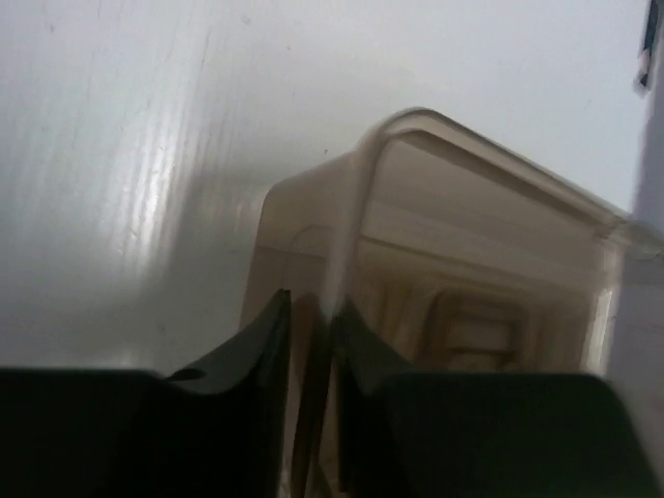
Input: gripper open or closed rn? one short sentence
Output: The gripper is nearly closed, with its fingertips on either side of the container's rim.
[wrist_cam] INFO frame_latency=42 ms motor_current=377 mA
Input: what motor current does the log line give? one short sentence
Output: The motor current is 377 mA.
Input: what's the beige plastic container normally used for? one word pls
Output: Storage
Input: the depth at the spot at pixel (x=453, y=395) in centimeters? Reply in plain English.
Output: Its depth is about 3.3 cm.
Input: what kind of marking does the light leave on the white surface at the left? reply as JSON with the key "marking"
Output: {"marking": "streaky glare"}
Input: Depth to the spot near (x=477, y=260), please. I need it in centimeters. Reply in plain English.
Output: It's roughly 27.4 cm from the lens.
